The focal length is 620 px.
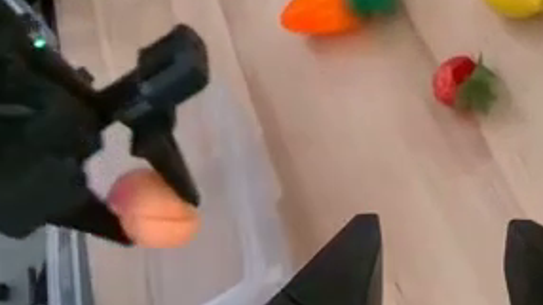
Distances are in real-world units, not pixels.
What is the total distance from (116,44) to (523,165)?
426mm

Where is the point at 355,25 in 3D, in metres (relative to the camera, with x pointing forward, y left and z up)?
(0.434, -0.061, 0.091)

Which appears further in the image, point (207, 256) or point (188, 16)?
point (188, 16)

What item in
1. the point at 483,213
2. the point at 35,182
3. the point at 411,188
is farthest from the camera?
the point at 411,188

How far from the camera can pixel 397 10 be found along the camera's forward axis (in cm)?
42.3

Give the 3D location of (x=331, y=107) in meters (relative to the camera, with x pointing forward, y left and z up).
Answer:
(0.433, -0.043, 0.032)

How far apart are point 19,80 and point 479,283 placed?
0.853ft

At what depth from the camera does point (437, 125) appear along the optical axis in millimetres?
374

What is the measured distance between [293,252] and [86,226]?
13.0cm

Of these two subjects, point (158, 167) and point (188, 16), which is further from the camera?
point (188, 16)

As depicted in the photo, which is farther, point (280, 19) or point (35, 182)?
point (280, 19)

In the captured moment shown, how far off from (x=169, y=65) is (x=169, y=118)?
3.6 cm

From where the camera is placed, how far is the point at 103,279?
20.50 inches

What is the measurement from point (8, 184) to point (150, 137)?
3.19 inches

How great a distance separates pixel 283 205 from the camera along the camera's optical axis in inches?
16.97

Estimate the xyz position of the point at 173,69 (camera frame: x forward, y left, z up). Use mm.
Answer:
(335, 50, 44)

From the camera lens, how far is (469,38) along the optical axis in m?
0.379

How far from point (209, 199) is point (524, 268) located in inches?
15.58

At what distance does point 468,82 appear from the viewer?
1.119 feet

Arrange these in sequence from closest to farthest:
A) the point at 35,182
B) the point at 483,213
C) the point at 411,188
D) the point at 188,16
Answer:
the point at 35,182, the point at 483,213, the point at 411,188, the point at 188,16

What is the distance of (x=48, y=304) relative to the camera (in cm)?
48.6

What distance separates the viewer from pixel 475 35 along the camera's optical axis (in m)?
0.377

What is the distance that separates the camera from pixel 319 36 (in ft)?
1.512
